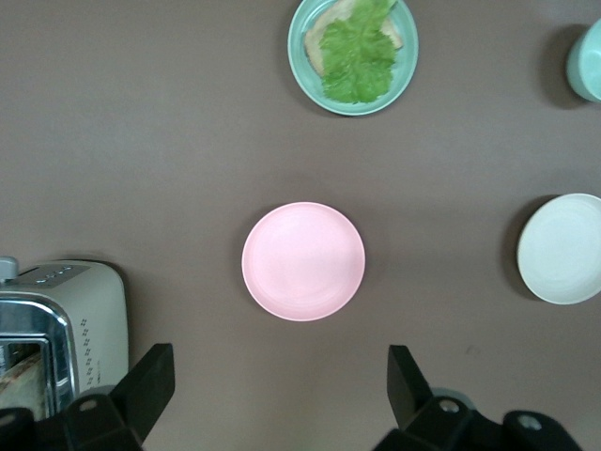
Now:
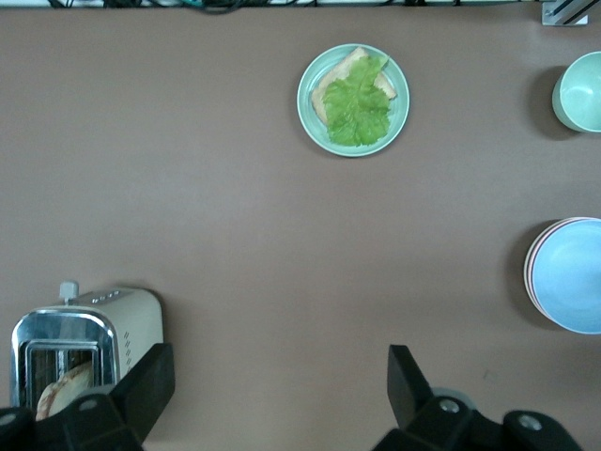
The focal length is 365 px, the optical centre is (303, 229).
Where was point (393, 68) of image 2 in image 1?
[401, 10]
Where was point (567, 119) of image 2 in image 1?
[581, 86]
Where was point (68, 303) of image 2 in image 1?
[4, 285]
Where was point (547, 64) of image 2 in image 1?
[566, 21]
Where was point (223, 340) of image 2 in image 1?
[196, 319]
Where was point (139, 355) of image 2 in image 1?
[101, 346]
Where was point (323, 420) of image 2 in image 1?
[305, 398]
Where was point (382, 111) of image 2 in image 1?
[386, 63]
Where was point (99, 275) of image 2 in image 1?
[44, 246]
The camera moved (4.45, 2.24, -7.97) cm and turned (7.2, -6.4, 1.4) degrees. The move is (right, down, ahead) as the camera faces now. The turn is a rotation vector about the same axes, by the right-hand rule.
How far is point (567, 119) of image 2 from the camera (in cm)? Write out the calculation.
Same point in image 1: (581, 86)
Lens distortion: small
With the camera's turn undone = (581, 86) rotated by (-7.2, 6.4, -1.4) degrees = (634, 118)
Shift in x = 634 - 567 = 67 px
Pixels from centre = 634 - 303 = 331 px
Depth = (focal length * move right - pixels from centre * move ahead) / shift = (365 * 4.45 - 331 * (-7.97)) / 67 = (1624.25 - (-2638.07)) / 67 = 4262.32 / 67 = 63.6 cm
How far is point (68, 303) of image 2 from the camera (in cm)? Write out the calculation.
Same point in image 1: (4, 285)
Lens distortion: small
With the camera's turn undone = (4, 285) rotated by (-7.2, 6.4, -1.4) degrees = (62, 333)
Shift in y = 333 - 303 = 30 px
Pixels from centre = 333 - 229 = 104 px
Depth = (focal length * move down - pixels from centre * move ahead) / shift = (365 * 2.24 - 104 * (-7.97)) / 30 = (817.6 - (-828.88)) / 30 = 1646.48 / 30 = 54.9 cm
